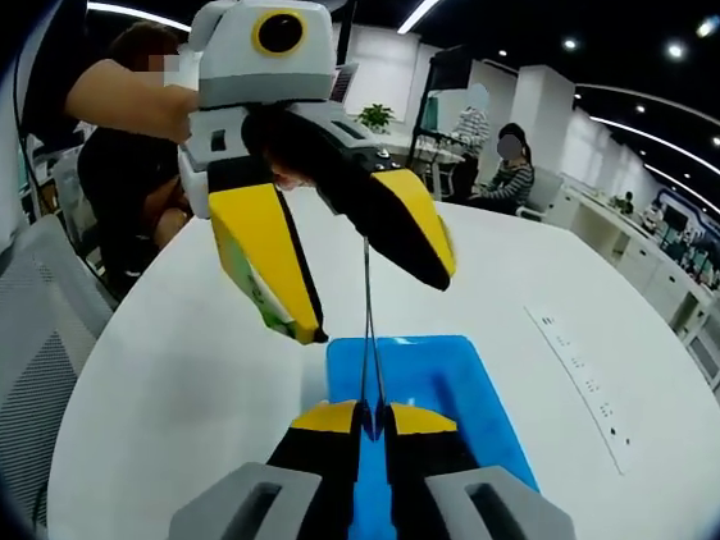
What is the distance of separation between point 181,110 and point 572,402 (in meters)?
0.456

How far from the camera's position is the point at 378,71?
3.359 metres

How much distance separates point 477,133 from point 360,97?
2.428 m

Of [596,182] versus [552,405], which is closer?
[552,405]

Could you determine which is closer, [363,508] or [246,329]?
[363,508]

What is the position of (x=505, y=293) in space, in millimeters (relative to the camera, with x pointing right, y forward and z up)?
(225, 376, -35)

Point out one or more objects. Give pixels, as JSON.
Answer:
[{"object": "tweezers", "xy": [368, 329]}]

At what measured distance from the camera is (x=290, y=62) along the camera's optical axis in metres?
0.106

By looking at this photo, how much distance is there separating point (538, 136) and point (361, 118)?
8.262 feet

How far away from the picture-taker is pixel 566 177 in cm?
356.0

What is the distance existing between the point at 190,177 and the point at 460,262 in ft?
1.411

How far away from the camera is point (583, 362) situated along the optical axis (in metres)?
0.259

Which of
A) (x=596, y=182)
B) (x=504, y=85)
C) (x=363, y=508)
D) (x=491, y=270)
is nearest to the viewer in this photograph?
(x=363, y=508)

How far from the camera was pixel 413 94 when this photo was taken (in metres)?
3.591

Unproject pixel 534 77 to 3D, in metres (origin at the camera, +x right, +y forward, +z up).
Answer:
(2.442, 2.528, 2.845)

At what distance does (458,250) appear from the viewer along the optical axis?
18.82 inches

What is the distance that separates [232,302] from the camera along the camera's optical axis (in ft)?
0.949

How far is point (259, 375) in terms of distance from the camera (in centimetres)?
21.7
